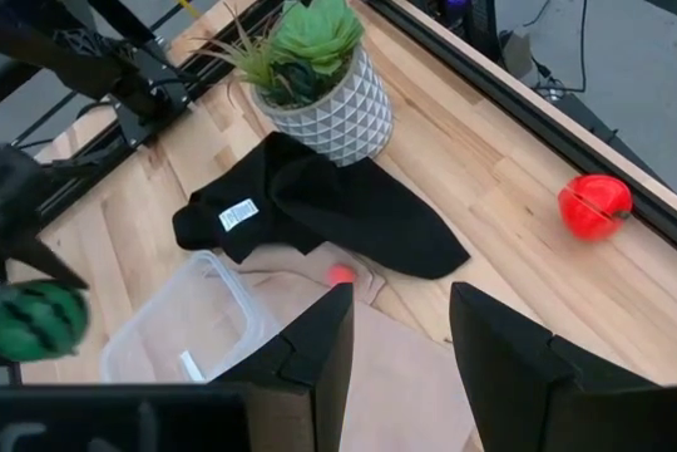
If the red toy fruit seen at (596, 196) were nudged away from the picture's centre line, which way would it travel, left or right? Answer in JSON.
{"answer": "right"}

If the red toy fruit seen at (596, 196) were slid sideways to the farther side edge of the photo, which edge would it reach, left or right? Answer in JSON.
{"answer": "left"}

